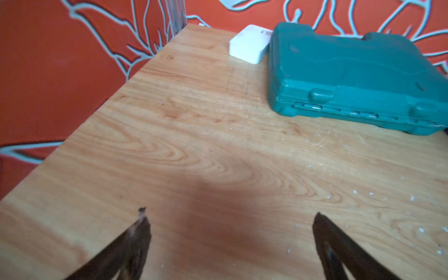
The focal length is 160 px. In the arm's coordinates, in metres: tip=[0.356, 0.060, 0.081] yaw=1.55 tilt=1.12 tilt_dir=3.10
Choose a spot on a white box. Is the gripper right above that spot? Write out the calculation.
White box: at (251, 44)
Going straight down, the gripper lands at: (224, 237)
Offset right in the picture ≈ 0.052 m
Offset up in the picture ≈ 0.307 m
Picture right, in the arm's axes = (cos(yaw), sin(yaw)) = (cos(1.55), sin(1.55)) = (0.021, 1.000)
Picture up, in the arm's axes = (-sin(yaw), cos(yaw)) = (-1.000, 0.021)
Move = offset right · picture right + offset up · picture up = 0.052 · (0.021, 1.000) + 0.307 · (-1.000, 0.021) = (-0.306, 0.058) m
New position = tip + move = (0.356, 0.060) + (-0.306, 0.058) = (0.050, 0.118) m
Distance to move = √((-0.306)² + 0.058²) = 0.311 m
Lined up (within 0.02 m)? 0.311 ≥ 0.02, so no
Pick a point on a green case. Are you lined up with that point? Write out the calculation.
Green case: at (351, 72)
Going straight down, the gripper lands at: (224, 237)
Offset right in the picture ≈ 0.169 m
Offset up in the picture ≈ 0.172 m
Picture right, in the arm's axes = (cos(yaw), sin(yaw)) = (cos(1.55), sin(1.55)) = (0.021, 1.000)
Picture up, in the arm's axes = (-sin(yaw), cos(yaw)) = (-1.000, 0.021)
Move = offset right · picture right + offset up · picture up = 0.169 · (0.021, 1.000) + 0.172 · (-1.000, 0.021) = (-0.168, 0.173) m
New position = tip + move = (0.356, 0.060) + (-0.168, 0.173) = (0.188, 0.233) m
Distance to move = √((-0.168)² + 0.173²) = 0.241 m
Lined up (within 0.02 m)? 0.241 ≥ 0.02, so no
